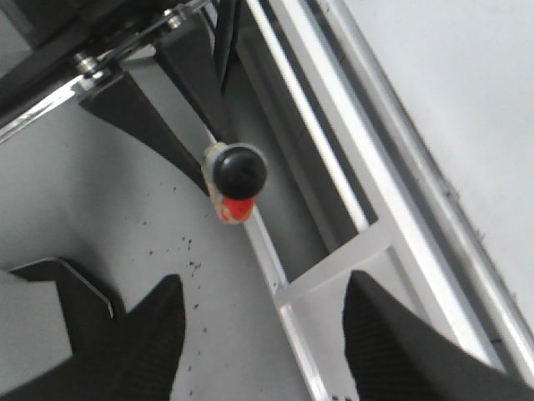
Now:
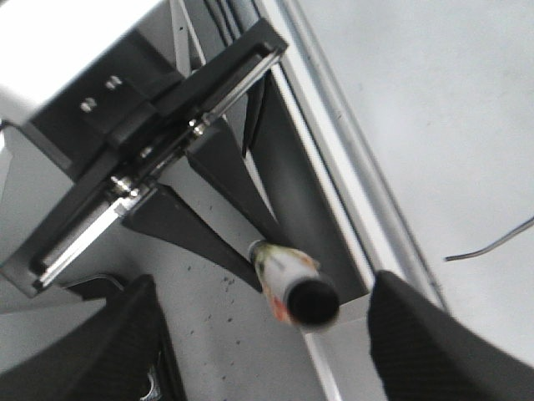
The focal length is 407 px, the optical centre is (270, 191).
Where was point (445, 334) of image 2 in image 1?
on the gripper
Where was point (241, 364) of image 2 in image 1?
[209, 353]
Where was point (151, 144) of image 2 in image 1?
moved
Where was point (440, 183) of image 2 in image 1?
[466, 47]
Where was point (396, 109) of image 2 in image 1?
out of view
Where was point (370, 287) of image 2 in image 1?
[360, 226]
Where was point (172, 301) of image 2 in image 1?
[132, 288]
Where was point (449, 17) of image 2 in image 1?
out of view
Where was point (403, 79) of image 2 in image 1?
out of view
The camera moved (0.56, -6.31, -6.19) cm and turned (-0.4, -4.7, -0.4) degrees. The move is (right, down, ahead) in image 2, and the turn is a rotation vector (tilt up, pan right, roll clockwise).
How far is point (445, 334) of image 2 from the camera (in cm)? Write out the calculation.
Same point in image 1: it moves with the camera, so can't triangulate
Estimated depth ≈ 7.9 cm
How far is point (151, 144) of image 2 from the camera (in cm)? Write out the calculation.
Same point in image 1: it moved, so can't triangulate
Estimated depth ≈ 17.1 cm
